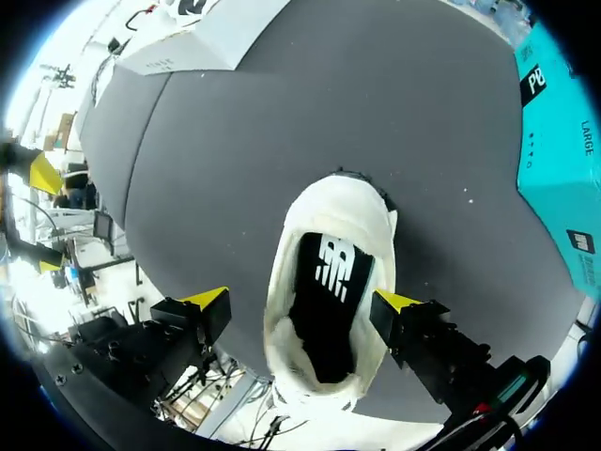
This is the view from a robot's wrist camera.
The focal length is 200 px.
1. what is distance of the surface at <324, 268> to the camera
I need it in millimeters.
158 millimeters
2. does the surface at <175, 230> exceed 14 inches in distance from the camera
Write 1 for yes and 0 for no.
0
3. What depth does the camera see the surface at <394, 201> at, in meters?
0.174 meters
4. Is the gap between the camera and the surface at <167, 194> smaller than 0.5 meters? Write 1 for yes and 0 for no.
1
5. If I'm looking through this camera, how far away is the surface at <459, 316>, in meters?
0.160 meters
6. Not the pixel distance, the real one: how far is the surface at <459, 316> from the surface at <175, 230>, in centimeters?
40.2 centimeters
